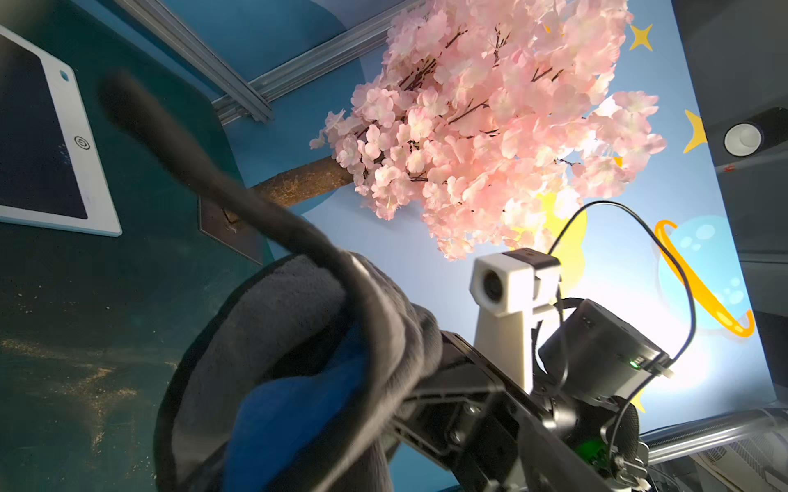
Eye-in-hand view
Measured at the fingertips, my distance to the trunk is 418 mm.
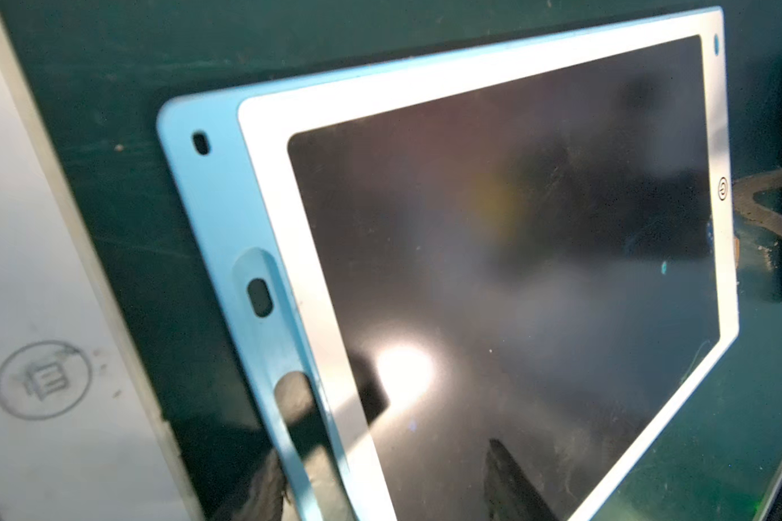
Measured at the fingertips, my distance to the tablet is 63 mm.
